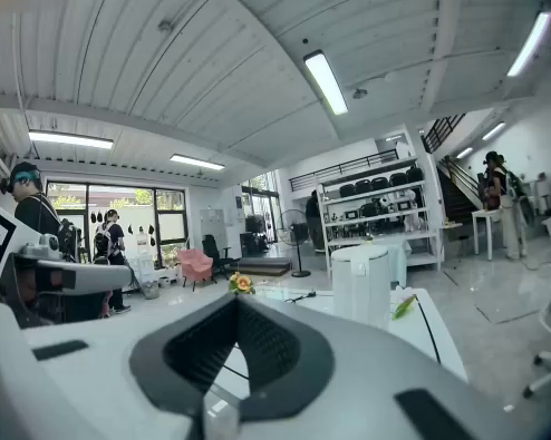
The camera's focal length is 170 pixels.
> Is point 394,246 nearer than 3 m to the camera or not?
Yes.
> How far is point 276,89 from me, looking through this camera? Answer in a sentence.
The camera depth at point 276,89 is 1.89 m.
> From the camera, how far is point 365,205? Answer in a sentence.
From the viewpoint of this photo, point 365,205 is 2.96 m away.
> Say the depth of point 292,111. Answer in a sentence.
The camera is separated from point 292,111 by 2.44 m.
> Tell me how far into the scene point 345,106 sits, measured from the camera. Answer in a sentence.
Measured from the camera, point 345,106 is 1.95 m away.
